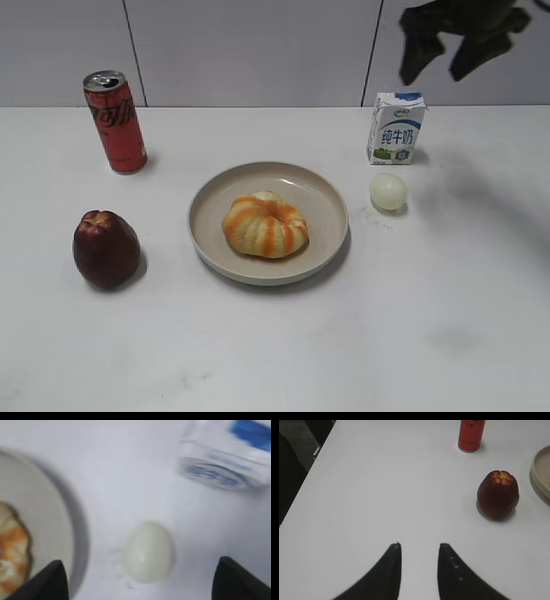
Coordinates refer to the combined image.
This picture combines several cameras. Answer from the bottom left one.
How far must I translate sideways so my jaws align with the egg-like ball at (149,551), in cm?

1.2 cm right

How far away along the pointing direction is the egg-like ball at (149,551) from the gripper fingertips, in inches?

around 6.5 in

